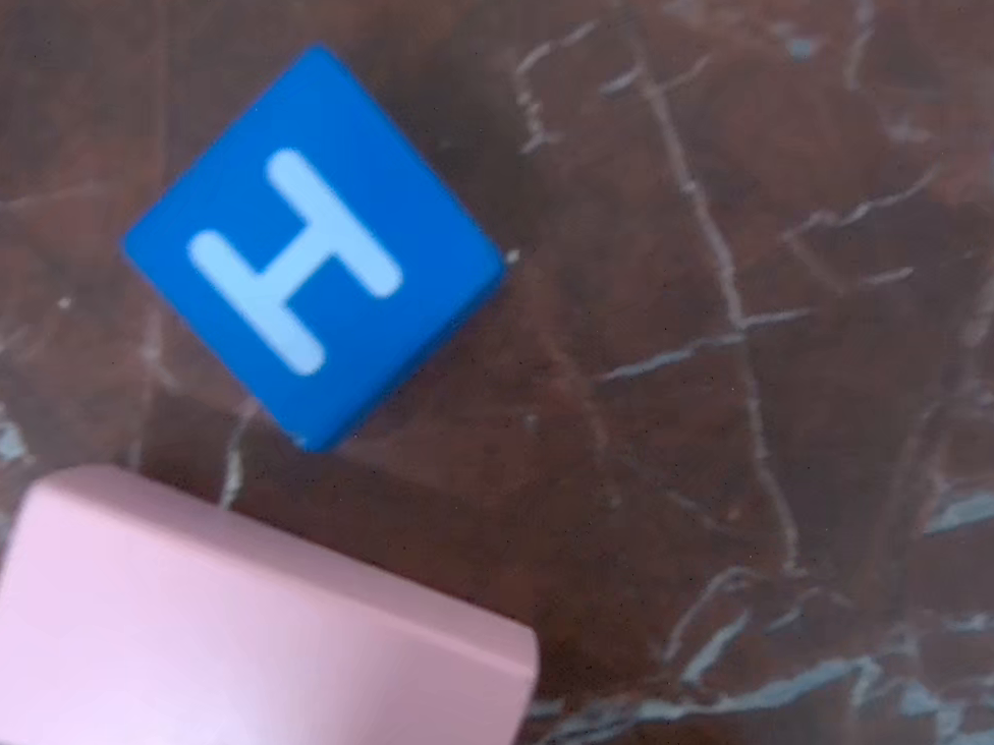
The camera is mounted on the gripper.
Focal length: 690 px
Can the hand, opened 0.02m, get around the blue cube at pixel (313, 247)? Nope.
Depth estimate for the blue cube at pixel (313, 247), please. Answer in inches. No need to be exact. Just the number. 3
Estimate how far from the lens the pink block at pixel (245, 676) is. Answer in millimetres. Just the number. 79
